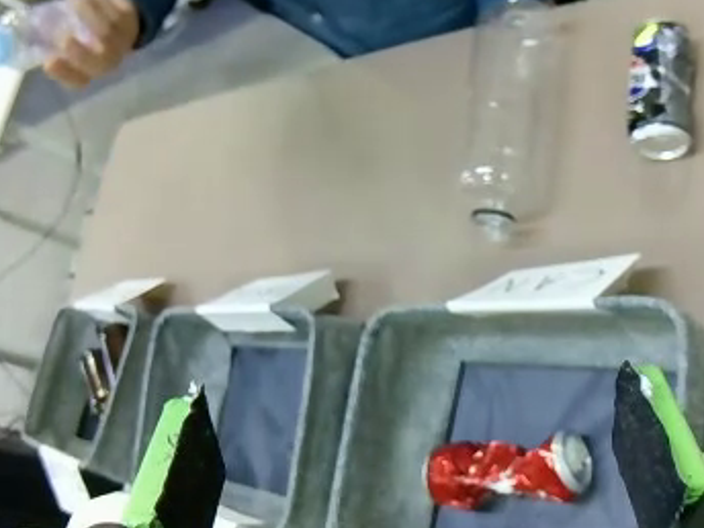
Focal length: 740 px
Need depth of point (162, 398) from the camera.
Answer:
Roughly 87.1 cm.
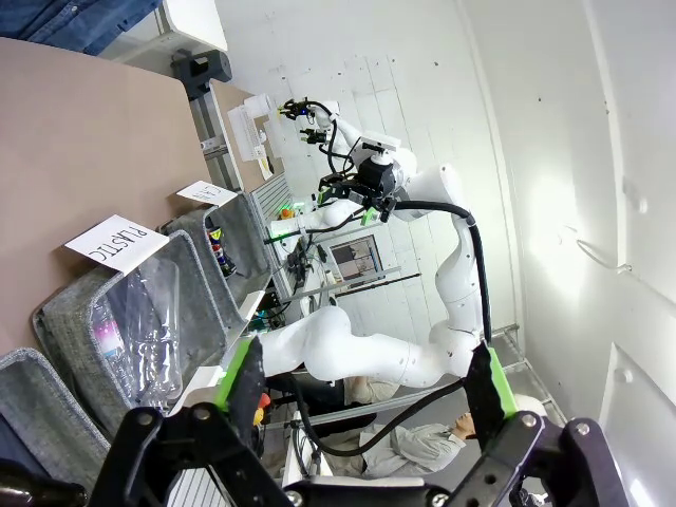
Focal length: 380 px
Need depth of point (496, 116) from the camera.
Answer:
Roughly 308.4 cm.
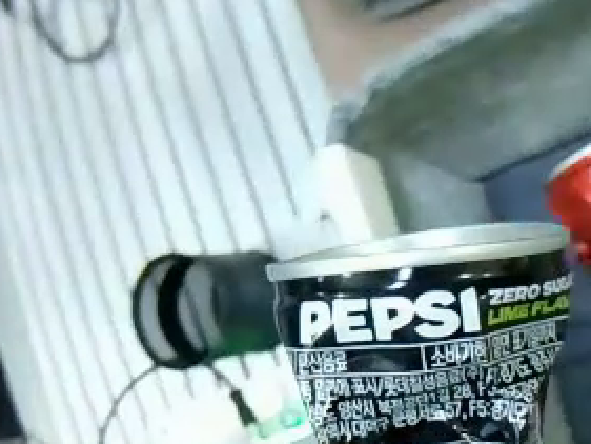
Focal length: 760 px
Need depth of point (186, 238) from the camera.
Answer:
Roughly 64.3 cm.
